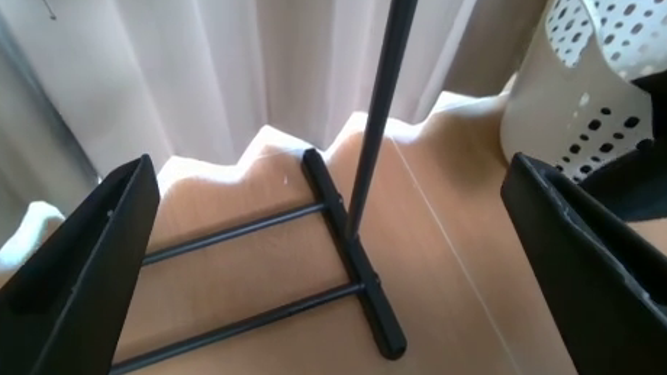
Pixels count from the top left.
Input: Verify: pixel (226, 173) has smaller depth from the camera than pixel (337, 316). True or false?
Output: false
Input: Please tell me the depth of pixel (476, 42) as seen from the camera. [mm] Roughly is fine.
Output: roughly 906 millimeters
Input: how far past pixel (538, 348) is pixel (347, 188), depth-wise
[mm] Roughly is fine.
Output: roughly 132 millimeters
